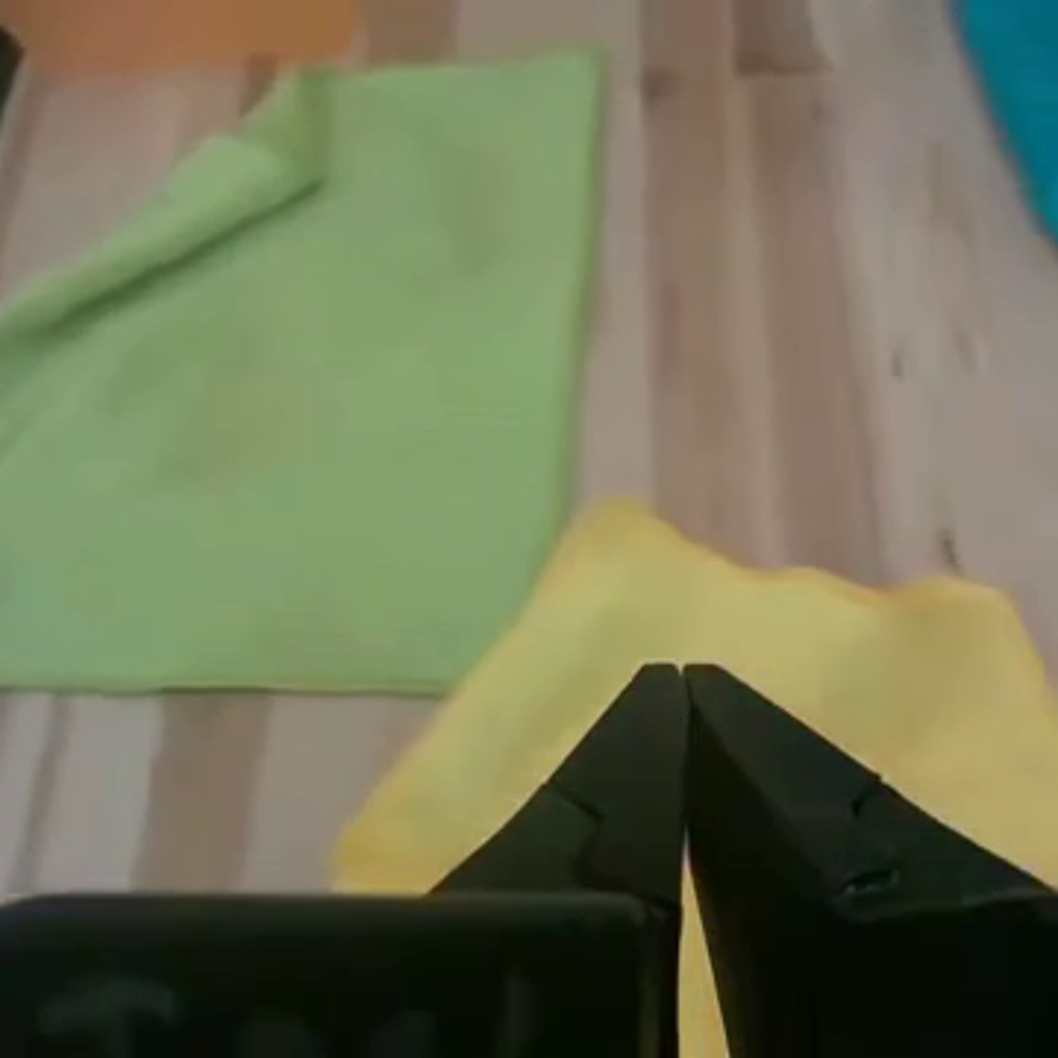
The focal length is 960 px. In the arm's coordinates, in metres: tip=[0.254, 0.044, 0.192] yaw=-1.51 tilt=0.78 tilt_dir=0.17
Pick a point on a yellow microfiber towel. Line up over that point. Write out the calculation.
Yellow microfiber towel: pixel (900, 671)
Going straight down, the gripper lands at: (698, 862)
Offset right in the image ~ 0.068 m
Offset up in the image ~ 0.058 m
Image right, in the arm's axes = (cos(yaw), sin(yaw)) = (cos(-1.51), sin(-1.51)) = (0.061, -0.998)
Image up, in the arm's axes = (-sin(yaw), cos(yaw)) = (0.998, 0.061)
Move = offset right * image right + offset up * image up = 0.068 * (0.061, -0.998) + 0.058 * (0.998, 0.061) = (0.062, -0.064) m
Target = tip + move = (0.254, 0.044) + (0.062, -0.064) = (0.316, -0.020) m
Distance to move = sqrt(0.062**2 + (-0.064)**2) = 0.089 m
Lined up to begin with (within 0.02 m)? 0.089 >= 0.02, so no
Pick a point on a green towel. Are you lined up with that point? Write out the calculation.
Green towel: pixel (236, 498)
Going straight down, the gripper lands at: (698, 862)
Offset right in the image ~ -0.172 m
Offset up in the image ~ 0.135 m
Image right, in the arm's axes = (cos(yaw), sin(yaw)) = (cos(-1.51), sin(-1.51)) = (0.061, -0.998)
Image up, in the arm's axes = (-sin(yaw), cos(yaw)) = (0.998, 0.061)
Move = offset right * image right + offset up * image up = -0.172 * (0.061, -0.998) + 0.135 * (0.998, 0.061) = (0.124, 0.180) m
Target = tip + move = (0.254, 0.044) + (0.124, 0.180) = (0.378, 0.224) m
Distance to move = sqrt(0.124**2 + 0.180**2) = 0.219 m
Lined up (within 0.02 m)? 0.219 >= 0.02, so no
